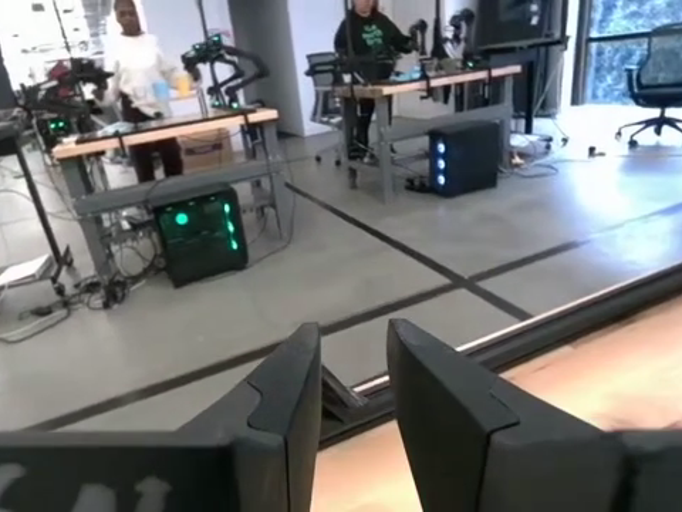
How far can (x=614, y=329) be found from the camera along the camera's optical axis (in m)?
0.417

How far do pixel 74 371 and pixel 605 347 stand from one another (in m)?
2.097

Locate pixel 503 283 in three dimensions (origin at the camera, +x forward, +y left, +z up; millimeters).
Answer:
(2267, -775, -134)

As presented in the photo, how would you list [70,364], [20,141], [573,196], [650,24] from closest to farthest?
[70,364]
[20,141]
[573,196]
[650,24]

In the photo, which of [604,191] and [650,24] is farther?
[650,24]

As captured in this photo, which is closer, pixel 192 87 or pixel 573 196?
pixel 192 87

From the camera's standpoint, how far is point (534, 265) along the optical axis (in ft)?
7.911

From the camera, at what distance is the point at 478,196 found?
347.3 cm

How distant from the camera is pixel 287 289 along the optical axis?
2423mm

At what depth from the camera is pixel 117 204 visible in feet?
8.024

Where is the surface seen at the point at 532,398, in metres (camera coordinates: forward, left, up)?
(0.069, -0.028, -0.021)

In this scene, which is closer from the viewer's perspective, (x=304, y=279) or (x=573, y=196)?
(x=304, y=279)

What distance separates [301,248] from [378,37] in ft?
6.872

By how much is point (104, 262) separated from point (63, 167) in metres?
0.572

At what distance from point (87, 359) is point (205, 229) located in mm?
934

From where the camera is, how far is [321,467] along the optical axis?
11.88 inches

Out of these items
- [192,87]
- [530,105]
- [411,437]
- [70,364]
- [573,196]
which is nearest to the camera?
[411,437]

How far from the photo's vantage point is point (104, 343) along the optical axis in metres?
2.100

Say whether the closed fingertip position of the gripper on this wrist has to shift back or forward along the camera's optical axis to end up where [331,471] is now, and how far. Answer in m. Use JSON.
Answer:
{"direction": "forward", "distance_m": 0.189}

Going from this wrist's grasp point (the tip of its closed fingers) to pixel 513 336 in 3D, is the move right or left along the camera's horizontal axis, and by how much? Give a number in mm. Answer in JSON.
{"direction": "right", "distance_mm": 143}

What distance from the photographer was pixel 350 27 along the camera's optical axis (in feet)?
12.607

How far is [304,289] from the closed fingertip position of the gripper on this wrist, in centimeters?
230.8

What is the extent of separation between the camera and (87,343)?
2113 millimetres

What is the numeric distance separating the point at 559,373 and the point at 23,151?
2970 mm

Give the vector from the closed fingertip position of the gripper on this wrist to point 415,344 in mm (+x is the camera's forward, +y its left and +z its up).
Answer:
(-18, -12, 3)

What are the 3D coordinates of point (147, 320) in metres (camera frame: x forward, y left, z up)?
(2.264, 0.986, -0.328)

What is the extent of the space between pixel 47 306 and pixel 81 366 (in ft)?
2.551
